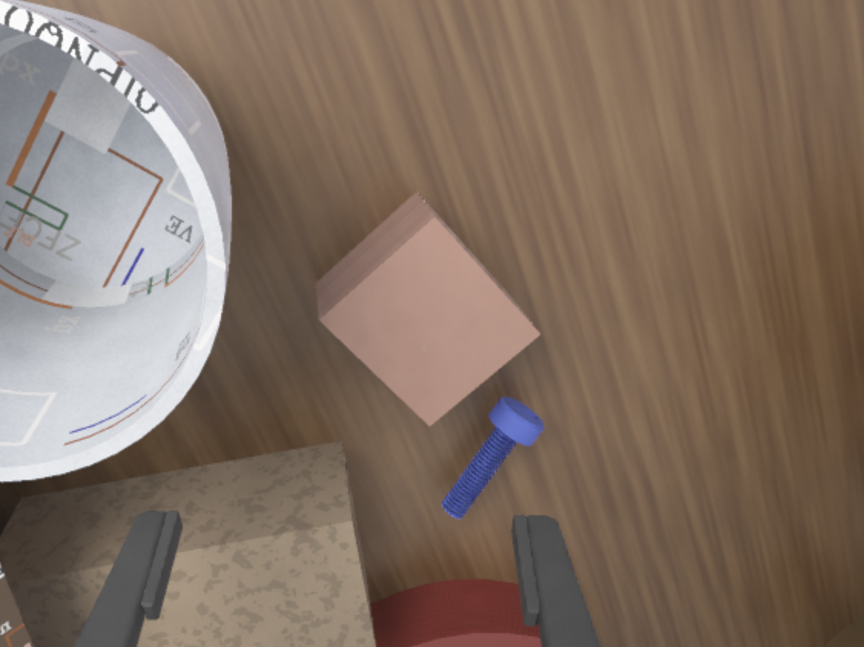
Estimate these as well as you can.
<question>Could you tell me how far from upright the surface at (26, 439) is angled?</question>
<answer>1 deg</answer>
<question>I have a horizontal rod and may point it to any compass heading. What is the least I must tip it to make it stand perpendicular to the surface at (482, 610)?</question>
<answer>0 deg</answer>
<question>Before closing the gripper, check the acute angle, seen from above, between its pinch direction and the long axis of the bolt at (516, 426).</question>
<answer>58 deg</answer>
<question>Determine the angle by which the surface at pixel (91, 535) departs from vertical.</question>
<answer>0 deg</answer>
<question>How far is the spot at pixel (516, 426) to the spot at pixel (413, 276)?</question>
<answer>6.1 cm</answer>
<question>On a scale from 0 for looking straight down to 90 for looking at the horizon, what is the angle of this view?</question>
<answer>24 deg</answer>
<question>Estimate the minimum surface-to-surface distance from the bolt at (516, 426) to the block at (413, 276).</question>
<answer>2.0 cm</answer>
